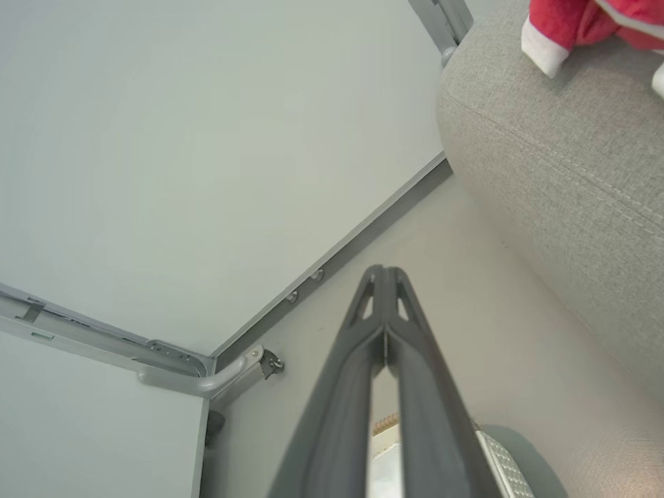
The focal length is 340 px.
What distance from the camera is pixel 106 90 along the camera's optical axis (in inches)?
22.54

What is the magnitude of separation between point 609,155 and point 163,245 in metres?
0.784

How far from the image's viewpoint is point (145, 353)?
903 millimetres

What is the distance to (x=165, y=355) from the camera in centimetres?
93.2

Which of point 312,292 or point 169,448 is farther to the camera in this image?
point 312,292

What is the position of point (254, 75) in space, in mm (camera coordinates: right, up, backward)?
(-130, 294, -587)

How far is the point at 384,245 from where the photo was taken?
0.823m

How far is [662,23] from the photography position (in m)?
0.120

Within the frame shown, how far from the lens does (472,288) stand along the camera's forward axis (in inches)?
22.82

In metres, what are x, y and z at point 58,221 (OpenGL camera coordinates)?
(-0.521, 0.052, -0.695)

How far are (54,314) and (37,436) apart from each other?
0.296m

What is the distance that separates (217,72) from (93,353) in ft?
2.080

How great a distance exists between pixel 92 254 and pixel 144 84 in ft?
1.253

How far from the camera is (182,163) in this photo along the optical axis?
663mm

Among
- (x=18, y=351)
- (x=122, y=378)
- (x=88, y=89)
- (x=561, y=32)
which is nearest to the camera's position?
(x=561, y=32)

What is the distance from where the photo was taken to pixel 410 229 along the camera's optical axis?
781 millimetres

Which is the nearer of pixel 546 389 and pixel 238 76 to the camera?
pixel 546 389

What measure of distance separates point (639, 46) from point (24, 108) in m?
0.782

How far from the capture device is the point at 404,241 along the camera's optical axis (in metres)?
0.771

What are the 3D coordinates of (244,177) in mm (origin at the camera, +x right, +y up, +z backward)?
(-171, 141, -695)

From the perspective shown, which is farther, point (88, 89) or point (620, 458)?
point (88, 89)

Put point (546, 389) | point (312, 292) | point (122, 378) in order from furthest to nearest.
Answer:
point (312, 292)
point (122, 378)
point (546, 389)

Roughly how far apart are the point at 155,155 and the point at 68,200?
19.1cm
